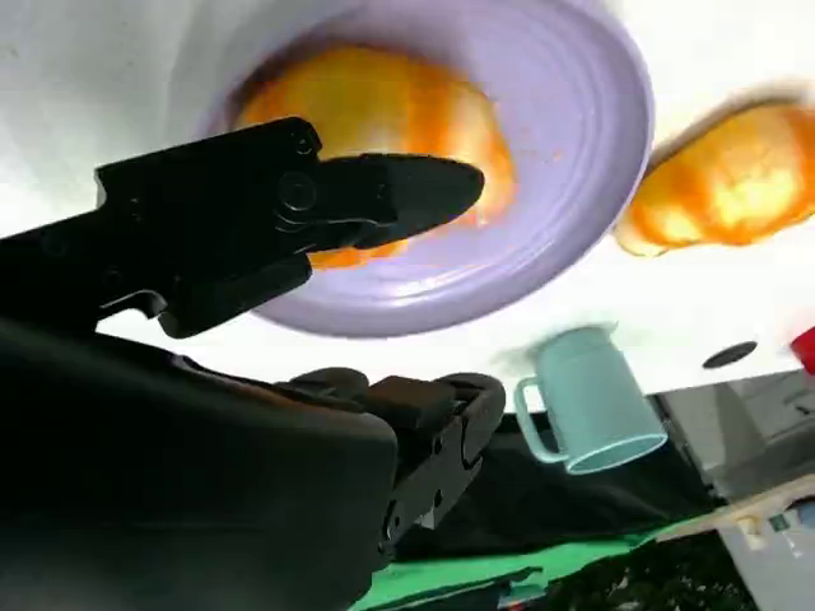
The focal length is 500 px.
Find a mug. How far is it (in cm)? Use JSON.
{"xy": [606, 425], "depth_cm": 35.0}
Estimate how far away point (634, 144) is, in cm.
20.7
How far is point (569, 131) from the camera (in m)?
0.214
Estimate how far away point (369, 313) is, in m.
0.285
